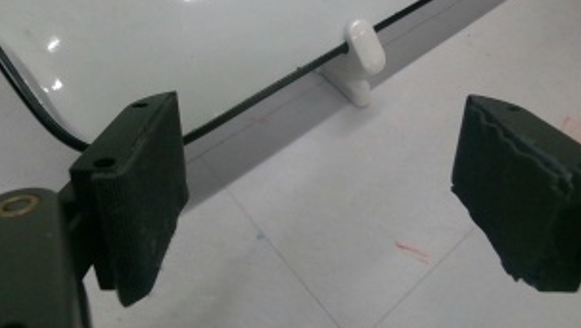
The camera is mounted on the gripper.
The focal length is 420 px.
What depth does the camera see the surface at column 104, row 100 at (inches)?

5.0

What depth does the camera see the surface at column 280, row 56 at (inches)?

6.0

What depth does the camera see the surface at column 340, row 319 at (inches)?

5.6

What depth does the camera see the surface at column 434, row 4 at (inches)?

9.2

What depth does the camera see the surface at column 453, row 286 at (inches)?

6.0

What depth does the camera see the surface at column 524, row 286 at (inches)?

6.1

